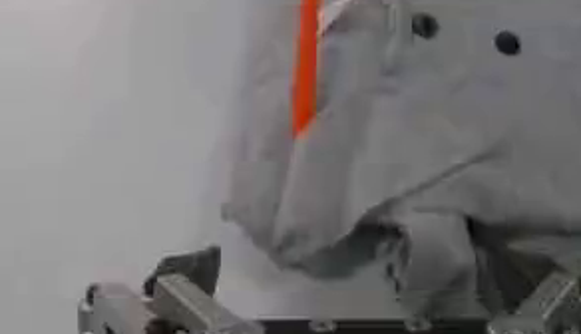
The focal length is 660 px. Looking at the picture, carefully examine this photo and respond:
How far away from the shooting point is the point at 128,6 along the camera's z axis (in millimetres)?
373

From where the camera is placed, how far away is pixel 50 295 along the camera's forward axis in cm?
26.2

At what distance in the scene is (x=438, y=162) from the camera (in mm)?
266

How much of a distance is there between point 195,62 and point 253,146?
7.8 centimetres

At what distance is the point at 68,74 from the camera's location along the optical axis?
0.338 m

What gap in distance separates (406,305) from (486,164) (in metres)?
0.066

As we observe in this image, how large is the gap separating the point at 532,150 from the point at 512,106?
25 mm

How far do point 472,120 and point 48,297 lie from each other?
187mm

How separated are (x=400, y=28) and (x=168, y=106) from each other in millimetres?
120

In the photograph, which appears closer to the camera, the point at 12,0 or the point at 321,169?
the point at 321,169

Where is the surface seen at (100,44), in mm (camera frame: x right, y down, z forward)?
(-102, -66, 353)

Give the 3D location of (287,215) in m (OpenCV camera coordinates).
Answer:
(-0.001, 0.018, 0.256)

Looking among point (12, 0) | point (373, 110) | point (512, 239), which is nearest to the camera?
point (512, 239)

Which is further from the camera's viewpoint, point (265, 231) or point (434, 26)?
point (434, 26)

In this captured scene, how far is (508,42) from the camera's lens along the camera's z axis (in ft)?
1.032

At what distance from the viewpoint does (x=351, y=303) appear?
0.852 ft

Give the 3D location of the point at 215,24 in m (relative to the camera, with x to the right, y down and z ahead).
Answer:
(-0.041, -0.080, 0.363)

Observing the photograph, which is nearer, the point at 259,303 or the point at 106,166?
the point at 259,303

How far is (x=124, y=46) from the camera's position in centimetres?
35.2

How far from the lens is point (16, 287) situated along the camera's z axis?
0.865ft

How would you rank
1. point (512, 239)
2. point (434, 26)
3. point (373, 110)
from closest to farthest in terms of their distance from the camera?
point (512, 239), point (373, 110), point (434, 26)

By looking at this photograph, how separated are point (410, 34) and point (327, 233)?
11.7 centimetres

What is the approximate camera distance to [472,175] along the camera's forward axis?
0.869 ft
